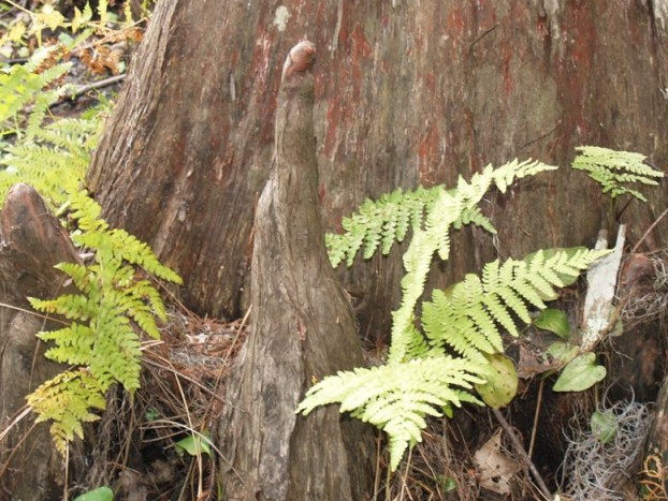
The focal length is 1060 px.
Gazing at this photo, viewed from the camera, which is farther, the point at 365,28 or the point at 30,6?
the point at 30,6

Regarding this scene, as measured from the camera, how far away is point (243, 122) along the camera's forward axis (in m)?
3.29

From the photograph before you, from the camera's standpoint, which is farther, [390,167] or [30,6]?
[30,6]

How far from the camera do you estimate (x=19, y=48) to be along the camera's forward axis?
578 cm

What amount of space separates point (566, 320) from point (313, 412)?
2.86 ft

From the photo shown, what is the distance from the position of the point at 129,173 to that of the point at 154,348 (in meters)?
0.60

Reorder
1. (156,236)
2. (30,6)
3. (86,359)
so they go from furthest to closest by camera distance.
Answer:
(30,6), (156,236), (86,359)

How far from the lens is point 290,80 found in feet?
8.66

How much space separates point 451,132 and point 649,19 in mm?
746

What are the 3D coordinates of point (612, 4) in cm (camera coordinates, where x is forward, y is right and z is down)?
(327, 85, -75)

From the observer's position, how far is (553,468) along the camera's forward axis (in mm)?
3255

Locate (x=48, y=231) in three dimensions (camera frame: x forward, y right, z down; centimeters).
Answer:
(281, -75, -5)

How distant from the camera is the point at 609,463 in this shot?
3103 mm

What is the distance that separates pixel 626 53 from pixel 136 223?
5.35 ft

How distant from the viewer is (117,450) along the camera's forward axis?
3127 mm

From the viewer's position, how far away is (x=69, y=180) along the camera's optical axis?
10.5ft

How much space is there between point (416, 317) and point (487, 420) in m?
0.39

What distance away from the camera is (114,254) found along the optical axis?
307 cm

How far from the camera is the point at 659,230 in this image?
3.44m

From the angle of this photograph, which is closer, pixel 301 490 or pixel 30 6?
pixel 301 490

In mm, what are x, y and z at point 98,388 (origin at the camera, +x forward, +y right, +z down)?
(2864, -638, 375)

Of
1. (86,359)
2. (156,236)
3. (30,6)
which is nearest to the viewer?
(86,359)

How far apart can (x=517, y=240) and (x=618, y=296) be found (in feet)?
1.15
